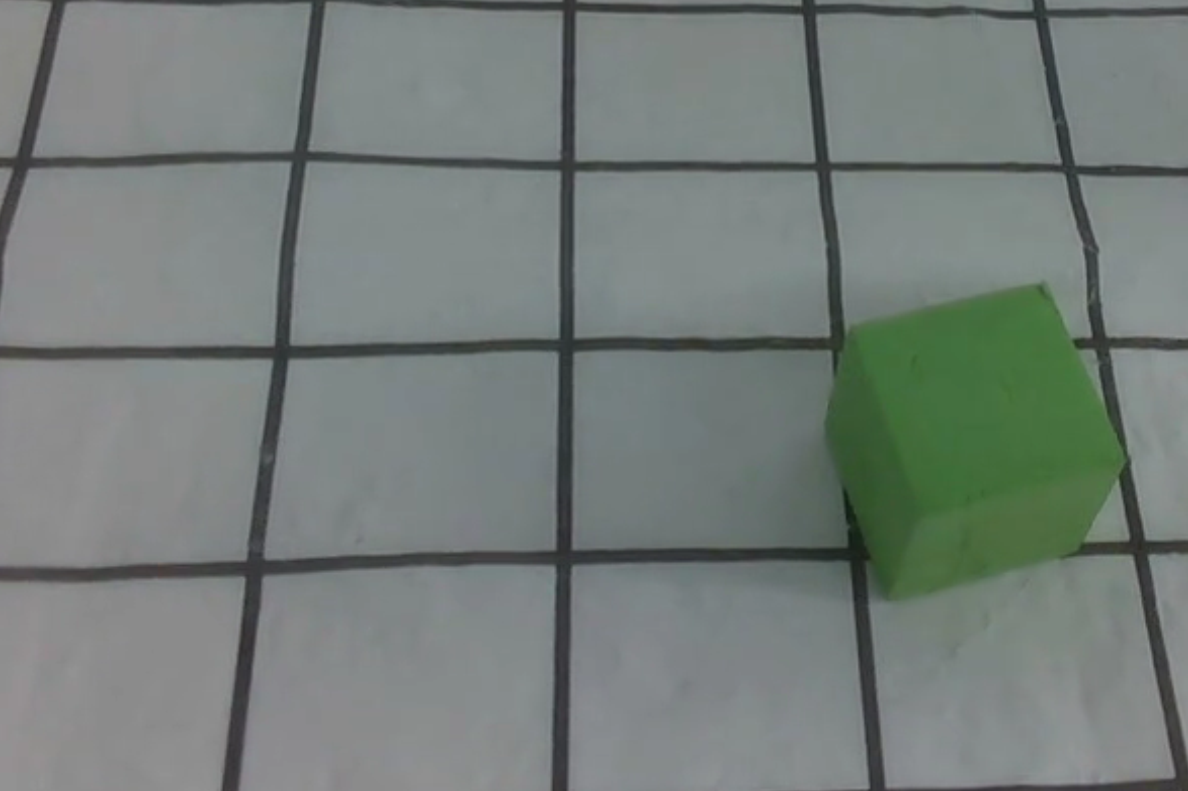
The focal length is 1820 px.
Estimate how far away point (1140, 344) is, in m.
0.33
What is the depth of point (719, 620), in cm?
29.4
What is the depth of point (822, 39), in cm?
36.7
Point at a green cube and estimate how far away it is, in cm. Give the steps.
Position in the image: (976, 444)
Endpoints: (937, 305), (1009, 569)
Apparent size = √((1009 − 937)² + (569 − 305)²) = 274 px
True size ≈ 4.5 cm
Depth = focal length × true size / apparent size = 1820 × 4.5 / 274 = 29.9 cm
